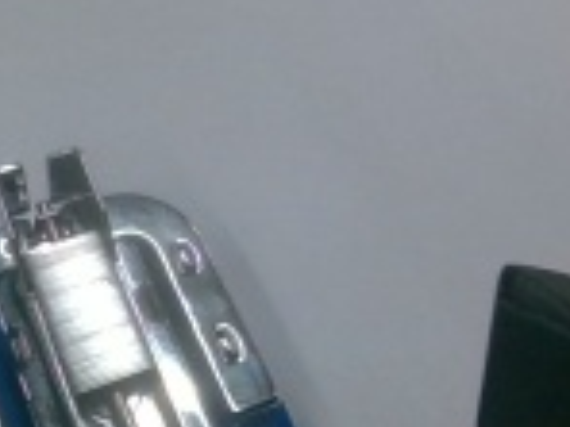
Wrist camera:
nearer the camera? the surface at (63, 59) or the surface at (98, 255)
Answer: the surface at (98, 255)
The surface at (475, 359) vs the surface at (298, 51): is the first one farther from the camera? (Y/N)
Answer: N.
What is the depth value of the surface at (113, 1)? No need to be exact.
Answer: About 194 millimetres from the camera.
